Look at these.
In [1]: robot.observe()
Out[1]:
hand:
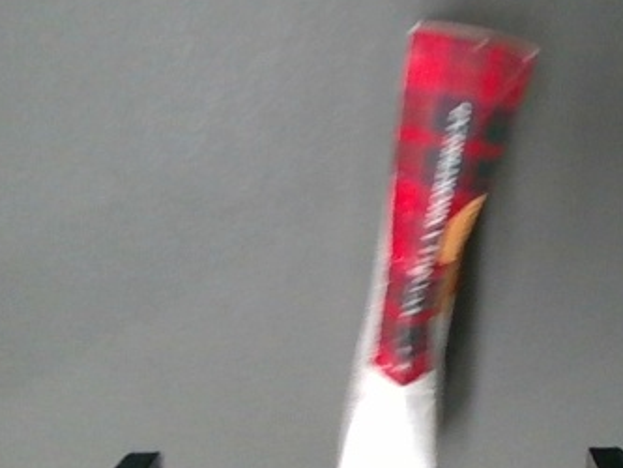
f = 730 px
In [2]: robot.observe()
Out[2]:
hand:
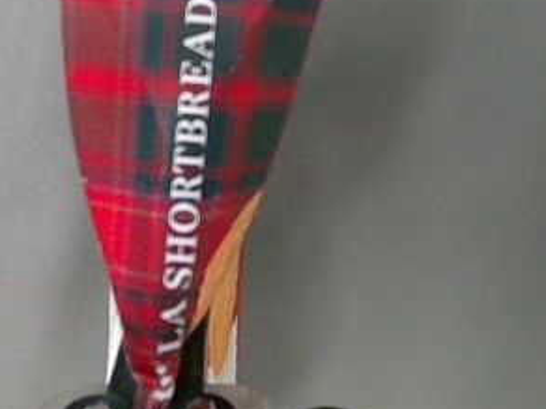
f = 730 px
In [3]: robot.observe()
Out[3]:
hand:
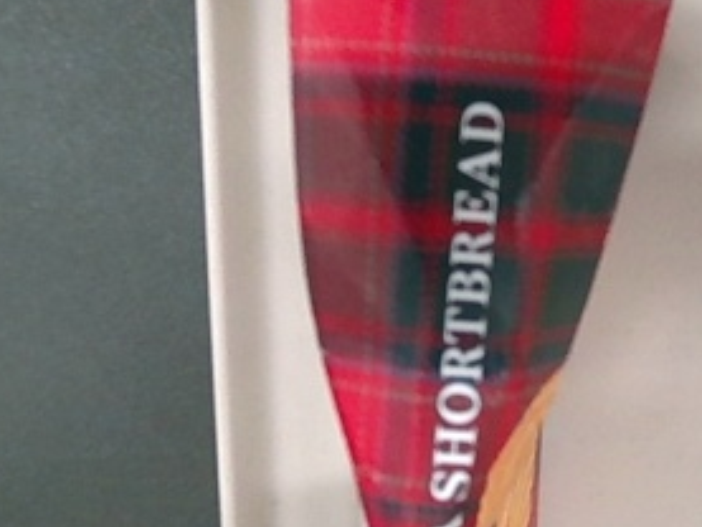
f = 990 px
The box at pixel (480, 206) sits 9.9 cm from the camera.
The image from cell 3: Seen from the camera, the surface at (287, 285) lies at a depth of 21.3 cm.
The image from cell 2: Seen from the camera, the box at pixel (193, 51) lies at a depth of 10.1 cm.
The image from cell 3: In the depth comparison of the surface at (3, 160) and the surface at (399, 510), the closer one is the surface at (399, 510).
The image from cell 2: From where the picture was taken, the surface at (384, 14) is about 27.5 cm away.
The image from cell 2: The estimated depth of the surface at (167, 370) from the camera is 12.1 cm.
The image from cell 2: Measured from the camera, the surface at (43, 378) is 28.7 cm away.
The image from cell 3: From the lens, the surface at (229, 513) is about 21.6 cm away.
